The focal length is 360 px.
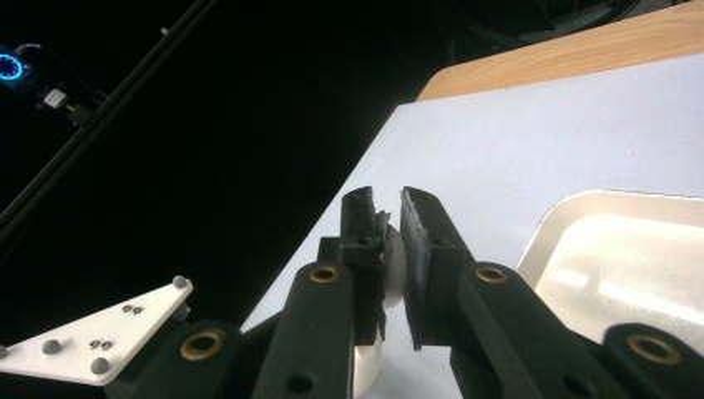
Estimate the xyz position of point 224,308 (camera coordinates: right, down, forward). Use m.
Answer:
(-0.382, 0.330, 1.089)

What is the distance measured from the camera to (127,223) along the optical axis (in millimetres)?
951

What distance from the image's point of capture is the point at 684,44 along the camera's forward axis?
0.301m

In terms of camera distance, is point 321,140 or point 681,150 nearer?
point 681,150

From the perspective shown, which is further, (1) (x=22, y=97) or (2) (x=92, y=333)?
(1) (x=22, y=97)

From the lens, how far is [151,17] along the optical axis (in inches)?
37.05

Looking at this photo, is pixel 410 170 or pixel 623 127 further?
pixel 410 170

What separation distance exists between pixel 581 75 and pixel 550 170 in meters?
0.113

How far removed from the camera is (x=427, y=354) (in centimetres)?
27.0

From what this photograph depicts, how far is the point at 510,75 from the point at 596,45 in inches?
3.72

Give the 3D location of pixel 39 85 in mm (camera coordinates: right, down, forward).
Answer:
(-746, -271, 856)

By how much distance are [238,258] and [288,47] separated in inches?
25.94

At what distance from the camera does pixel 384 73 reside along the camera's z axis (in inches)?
50.20

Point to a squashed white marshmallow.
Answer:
(396, 266)

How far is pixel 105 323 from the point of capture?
181 mm

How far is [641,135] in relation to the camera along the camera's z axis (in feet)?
0.839

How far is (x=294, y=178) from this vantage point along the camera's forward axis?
1152mm

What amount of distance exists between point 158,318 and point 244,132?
94.6cm
